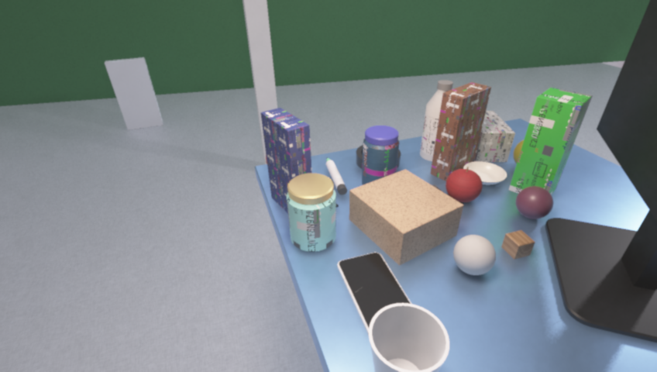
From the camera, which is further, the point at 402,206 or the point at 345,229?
the point at 345,229

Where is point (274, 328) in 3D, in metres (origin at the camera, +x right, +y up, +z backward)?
(-0.210, -0.559, -1.408)

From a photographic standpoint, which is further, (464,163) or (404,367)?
(464,163)

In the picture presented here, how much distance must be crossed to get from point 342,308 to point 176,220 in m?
1.744

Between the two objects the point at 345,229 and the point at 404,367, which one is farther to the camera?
the point at 345,229

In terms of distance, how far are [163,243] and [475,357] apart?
68.77 inches

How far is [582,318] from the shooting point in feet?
1.469

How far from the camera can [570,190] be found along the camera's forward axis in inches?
27.55

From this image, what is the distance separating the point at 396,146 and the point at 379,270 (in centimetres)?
23.9

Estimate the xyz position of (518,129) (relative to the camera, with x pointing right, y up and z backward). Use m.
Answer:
(0.494, 0.146, -0.936)

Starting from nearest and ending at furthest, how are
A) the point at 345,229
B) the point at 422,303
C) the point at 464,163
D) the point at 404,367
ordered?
1. the point at 404,367
2. the point at 422,303
3. the point at 345,229
4. the point at 464,163

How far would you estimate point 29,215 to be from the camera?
81.24 inches

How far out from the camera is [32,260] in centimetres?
175.1

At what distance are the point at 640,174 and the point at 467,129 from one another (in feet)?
0.892

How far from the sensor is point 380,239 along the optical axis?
0.565m

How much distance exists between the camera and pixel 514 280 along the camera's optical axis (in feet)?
1.684

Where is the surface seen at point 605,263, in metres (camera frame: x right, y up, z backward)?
(0.403, -0.112, -0.524)

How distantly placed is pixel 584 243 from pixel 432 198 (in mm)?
242

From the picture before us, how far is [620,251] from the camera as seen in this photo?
0.543 m

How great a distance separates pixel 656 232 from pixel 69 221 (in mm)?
2426

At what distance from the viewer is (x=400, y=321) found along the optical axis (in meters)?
0.390

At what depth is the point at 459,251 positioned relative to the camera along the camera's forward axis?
0.506 metres

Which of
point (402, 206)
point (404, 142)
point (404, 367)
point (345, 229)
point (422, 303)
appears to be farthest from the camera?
point (404, 142)
